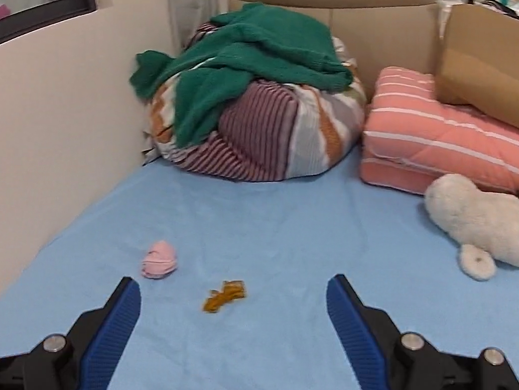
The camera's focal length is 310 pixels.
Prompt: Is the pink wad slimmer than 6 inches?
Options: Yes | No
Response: Yes

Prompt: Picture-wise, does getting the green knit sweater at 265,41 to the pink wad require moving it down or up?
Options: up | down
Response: down

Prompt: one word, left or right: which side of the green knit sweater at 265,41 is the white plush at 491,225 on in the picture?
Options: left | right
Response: right

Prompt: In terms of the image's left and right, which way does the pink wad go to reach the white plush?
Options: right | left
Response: right

